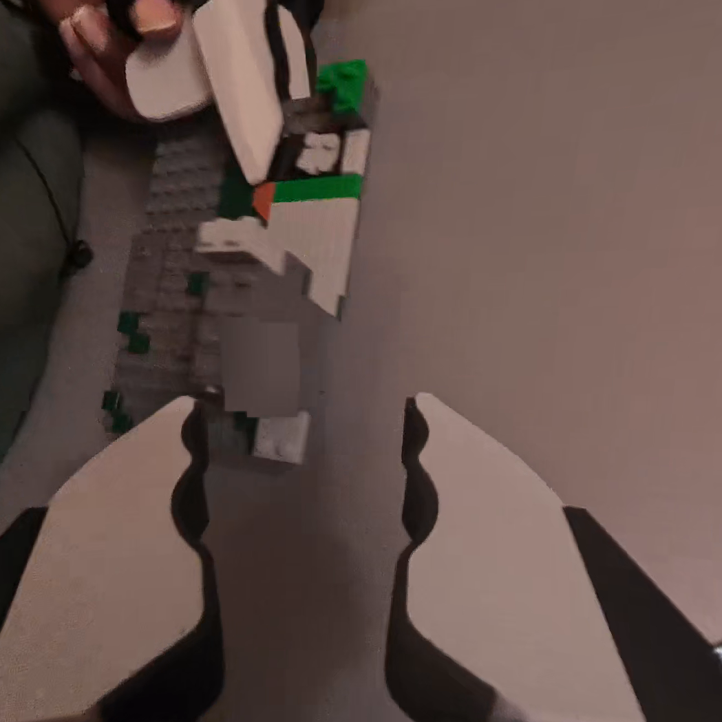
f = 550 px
If I'm looking through this camera, how far away is the spot at column 68, row 363?
Answer: 27.1 cm.
The white table @ column 646, row 135 closer than the spot at column 388, row 664? Write 1 for yes and 0 for no.
Answer: 0
Is the spot at column 532, row 381 less than 16 cm out from the lens? Write 1 for yes and 0 for no.
Answer: 0
Give the depth of the spot at column 491, row 333 relative to the camera.
Answer: 25.0 cm.
Give the depth of the spot at column 408, row 125 relative to the camera.
Answer: 29.6 cm.
Estimate depth: the spot at column 171, row 38.
Answer: 21.2 cm.
